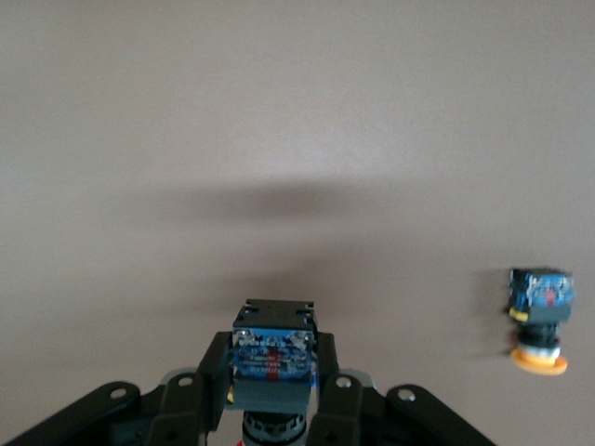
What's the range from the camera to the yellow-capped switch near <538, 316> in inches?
approximately 11.0 inches
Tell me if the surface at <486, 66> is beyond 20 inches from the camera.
no
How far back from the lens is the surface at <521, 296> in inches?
approximately 11.3 inches
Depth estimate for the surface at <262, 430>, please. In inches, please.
approximately 5.8 inches
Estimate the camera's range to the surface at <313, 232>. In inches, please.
approximately 11.8 inches
